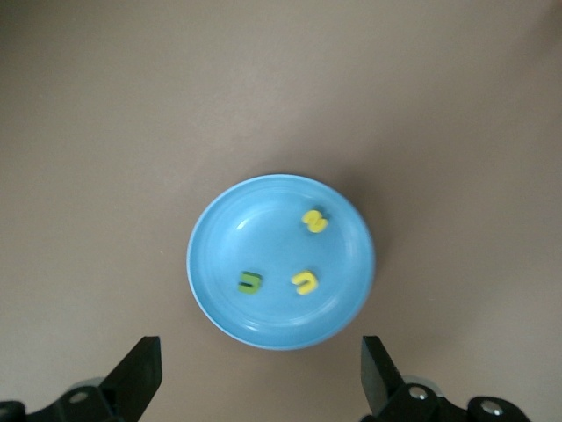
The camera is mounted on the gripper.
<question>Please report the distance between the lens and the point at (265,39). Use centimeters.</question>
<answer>33.9 centimeters</answer>
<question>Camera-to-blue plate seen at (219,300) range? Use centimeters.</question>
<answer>38.3 centimeters</answer>
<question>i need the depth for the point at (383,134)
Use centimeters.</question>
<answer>36.1 centimeters</answer>
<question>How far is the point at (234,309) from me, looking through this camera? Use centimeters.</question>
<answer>38.6 centimeters</answer>
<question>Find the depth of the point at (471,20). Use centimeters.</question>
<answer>34.1 centimeters</answer>
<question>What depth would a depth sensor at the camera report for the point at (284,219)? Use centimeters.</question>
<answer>37.1 centimeters</answer>
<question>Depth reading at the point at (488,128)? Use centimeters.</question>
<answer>36.2 centimeters</answer>
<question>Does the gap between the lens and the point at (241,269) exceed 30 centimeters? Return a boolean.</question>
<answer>True</answer>
